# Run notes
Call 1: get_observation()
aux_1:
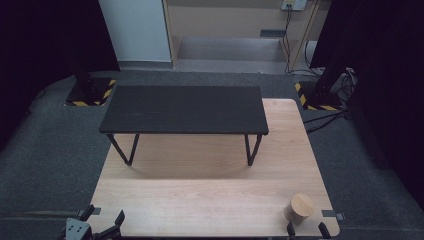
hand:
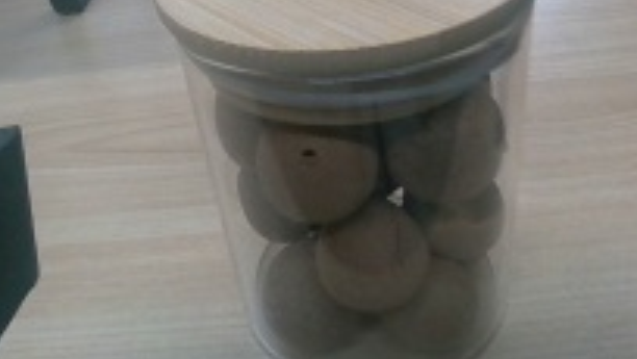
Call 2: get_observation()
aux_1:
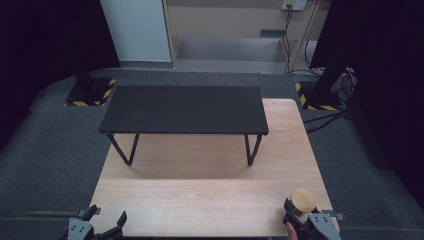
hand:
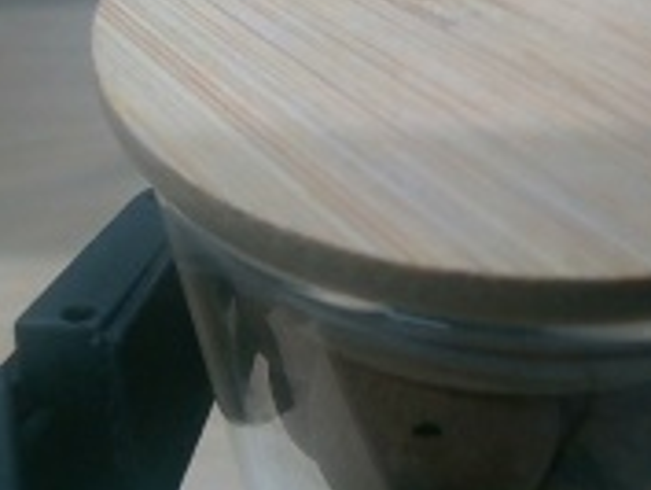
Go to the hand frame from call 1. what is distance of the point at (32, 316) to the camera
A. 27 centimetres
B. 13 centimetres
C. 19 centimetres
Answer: C.
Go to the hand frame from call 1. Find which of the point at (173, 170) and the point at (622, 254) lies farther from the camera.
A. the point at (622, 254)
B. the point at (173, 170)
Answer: B.
